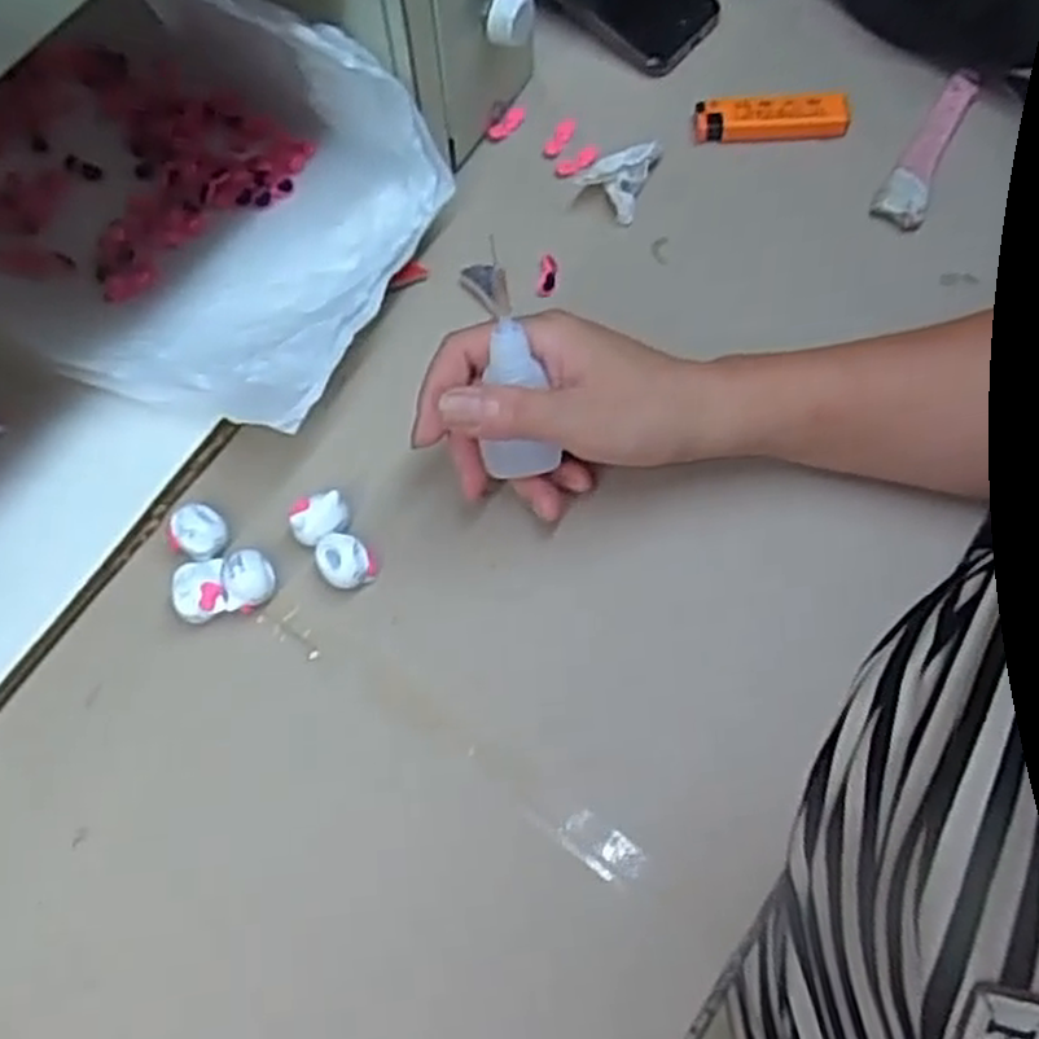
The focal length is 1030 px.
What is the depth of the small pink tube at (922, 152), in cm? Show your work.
Opposite edges: (967, 70), (891, 223)
True size ≈ 9.2 cm
Apparent size = √((967 − 891)² + (223 − 70)²) = 171 px
Depth = focal length × true size ÷ apparent size = 1030 × 9.2 ÷ 171 = 55.4 cm
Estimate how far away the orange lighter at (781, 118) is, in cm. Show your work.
Opposite edges: (693, 123), (851, 115)
True size ≈ 8.8 cm
Apparent size = √((851 − 693)² + (123 − 115)²) = 158 px
Depth = focal length × true size ÷ apparent size = 1030 × 8.8 ÷ 158 = 57.4 cm
